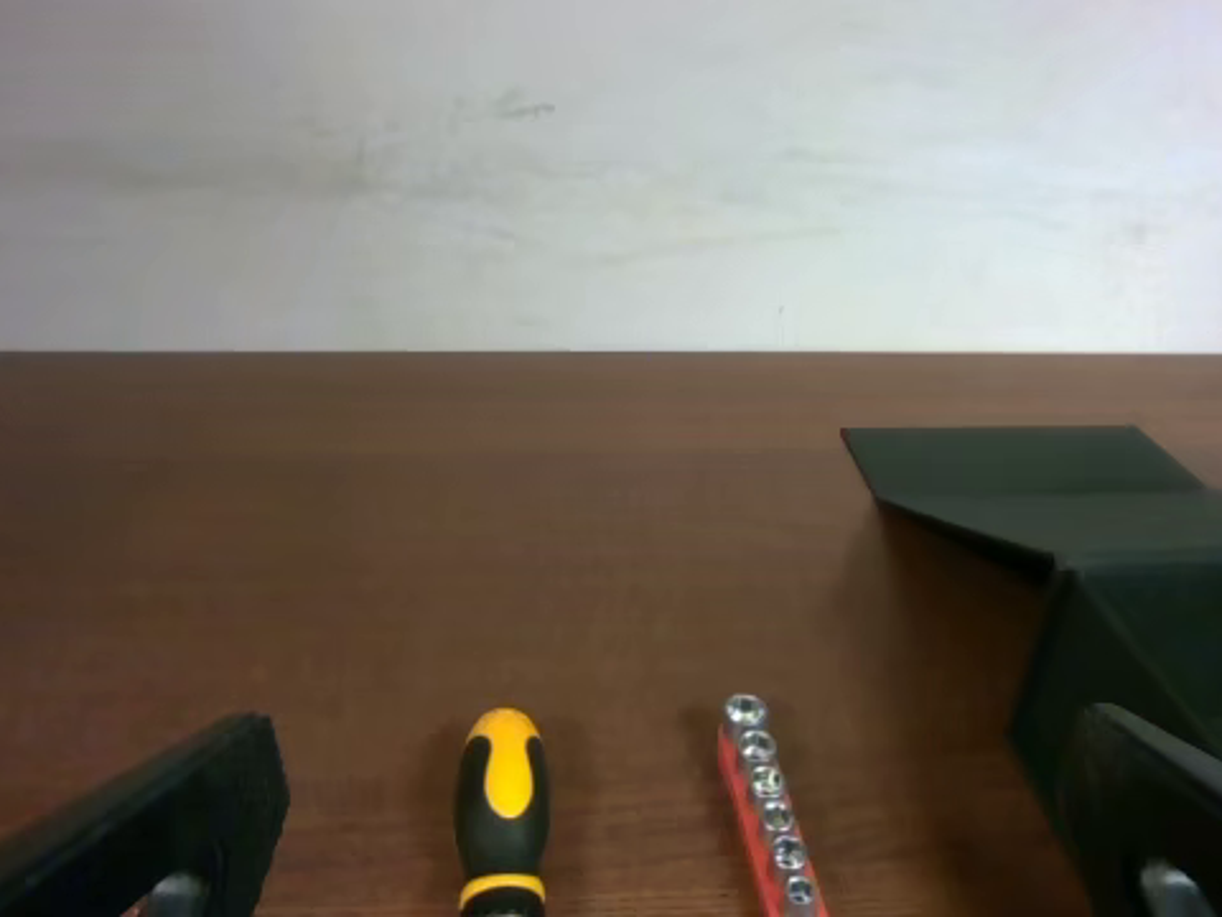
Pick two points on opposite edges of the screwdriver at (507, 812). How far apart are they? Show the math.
True size ≈ 2.8 cm
Edges: (456, 812), (548, 812)
Size in the image = 548 - 456 = 92 px
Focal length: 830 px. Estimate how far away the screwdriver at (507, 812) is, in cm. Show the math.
Depth = focal length * true size / size in the image = 830 * 2.8 / 92 = 25.3 cm
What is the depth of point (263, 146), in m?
0.52
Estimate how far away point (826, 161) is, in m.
0.57
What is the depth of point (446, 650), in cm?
34.5
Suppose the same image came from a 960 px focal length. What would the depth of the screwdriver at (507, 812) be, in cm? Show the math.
Depth = focal length * true size / size in the image = 960 * 2.8 / 92 = 29.2 cm
